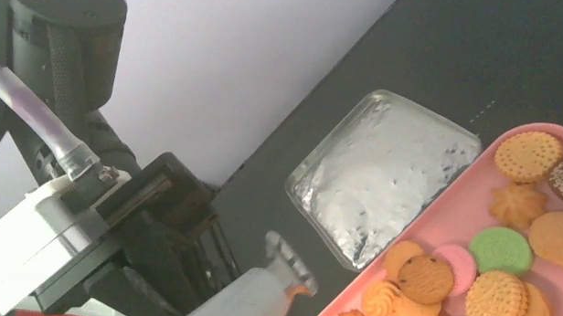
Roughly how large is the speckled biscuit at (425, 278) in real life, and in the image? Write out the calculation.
Physical span ≈ 3.9 cm
Edges: (425, 255), (425, 303)
Span in the image = 303 − 255 = 48 px
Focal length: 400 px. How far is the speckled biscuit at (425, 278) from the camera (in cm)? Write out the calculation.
Depth = focal length × physical span ÷ span in the image = 400 × 3.9 ÷ 48 = 32.5 cm
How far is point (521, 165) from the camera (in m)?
0.334
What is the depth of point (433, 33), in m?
0.517
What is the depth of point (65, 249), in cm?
13.8
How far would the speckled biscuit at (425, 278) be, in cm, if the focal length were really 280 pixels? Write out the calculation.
Depth = focal length × physical span ÷ span in the image = 280 × 3.9 ÷ 48 = 22.8 cm
